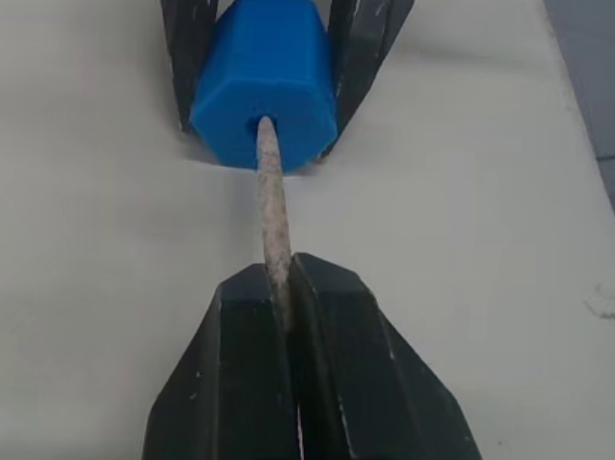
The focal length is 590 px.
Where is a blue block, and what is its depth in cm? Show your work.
Position in the image: (267, 66)
Endpoints: (201, 77), (331, 86)
Apparent span = sqrt((331 - 201)**2 + (86 - 77)**2) = 130 px
Real span ~ 2.9 cm
Depth = focal length * real span / apparent span = 590 * 2.9 / 130 = 13.2 cm
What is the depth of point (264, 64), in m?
0.124
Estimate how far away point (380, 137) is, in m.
0.157
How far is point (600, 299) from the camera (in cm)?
13.8
